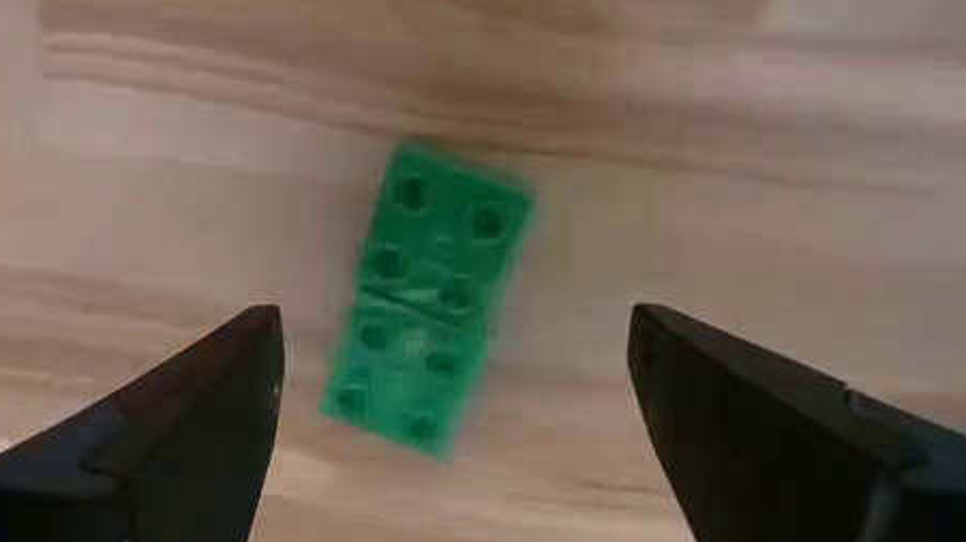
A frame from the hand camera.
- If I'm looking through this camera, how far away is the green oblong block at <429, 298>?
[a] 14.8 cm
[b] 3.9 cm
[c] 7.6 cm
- [a]
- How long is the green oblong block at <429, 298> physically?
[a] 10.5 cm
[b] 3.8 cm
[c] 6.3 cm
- [c]
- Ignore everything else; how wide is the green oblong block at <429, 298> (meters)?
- 0.031 m
